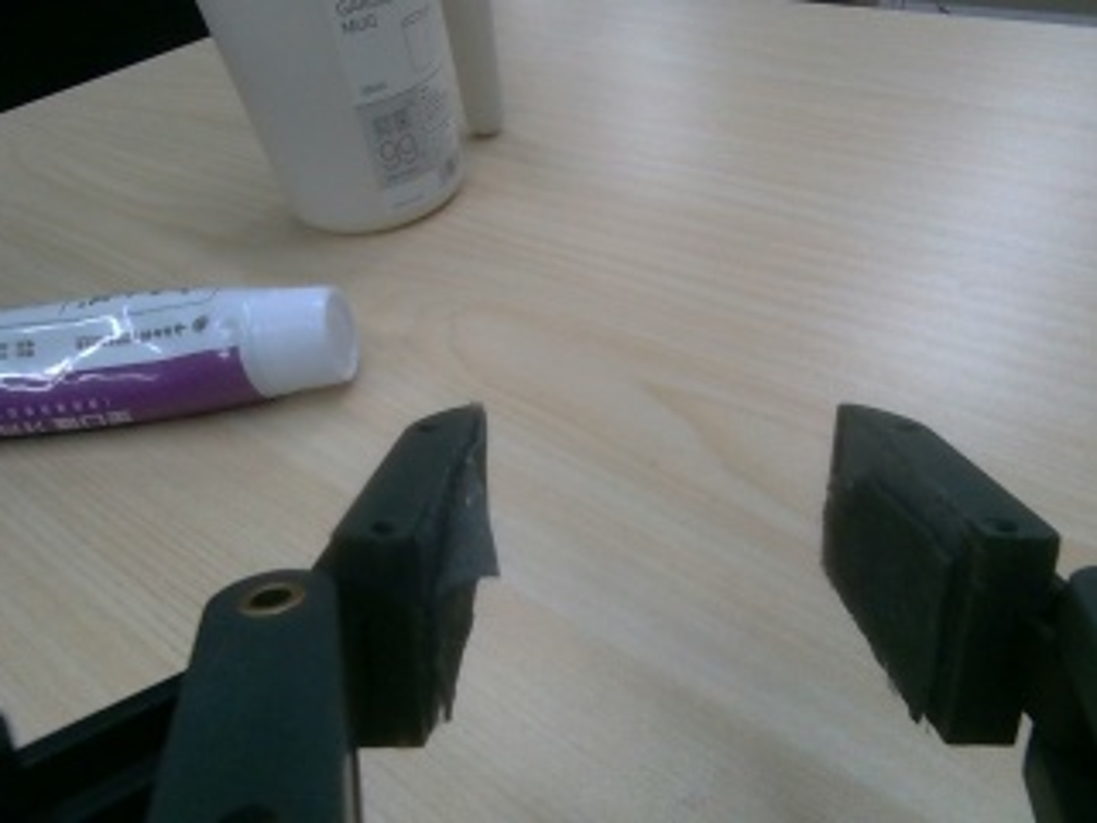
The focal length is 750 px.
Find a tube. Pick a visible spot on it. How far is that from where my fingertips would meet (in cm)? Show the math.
Where the fingertips would meet: at (650, 468), depth ≈ 11.2 cm
Tube: at (87, 365), depth ≈ 19.2 cm
Ahead = object depth − fingertip depth = 19.2 − 11.2 = 8.0 cm
Right of the fingertips ≈ -14.0 cm
Down from the fingertips ≈ -2.1 cm
Straight-line distance = √(ahead² + right² + down²) = √(8.0² + (-14.0)² + (-2.1)²) = 16.3 cm
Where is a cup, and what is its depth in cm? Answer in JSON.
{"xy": [354, 104], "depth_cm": 23.6}
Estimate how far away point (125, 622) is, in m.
0.159
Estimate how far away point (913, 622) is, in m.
0.079
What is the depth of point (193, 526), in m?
0.177
